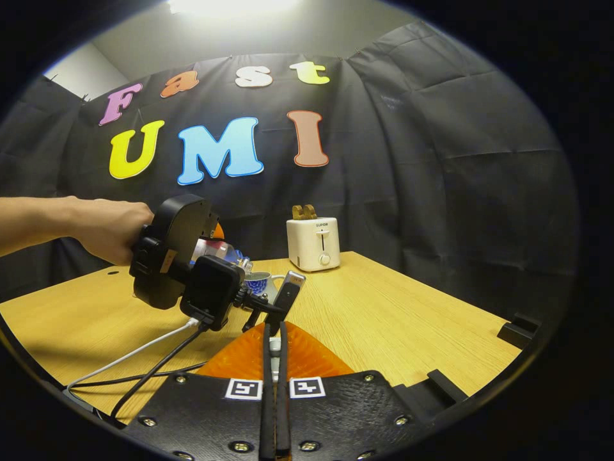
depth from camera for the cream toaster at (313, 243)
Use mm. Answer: Somewhere near 576 millimetres.
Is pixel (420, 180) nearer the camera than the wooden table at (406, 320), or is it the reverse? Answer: That would be the wooden table at (406, 320).
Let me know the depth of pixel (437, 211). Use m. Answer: Close to 0.640 metres.
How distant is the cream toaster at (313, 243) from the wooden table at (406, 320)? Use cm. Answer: The distance is about 36.9 centimetres.
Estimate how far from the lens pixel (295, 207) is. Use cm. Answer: That's 69.1 centimetres.
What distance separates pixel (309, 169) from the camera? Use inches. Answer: Roughly 32.3 inches from the viewpoint.
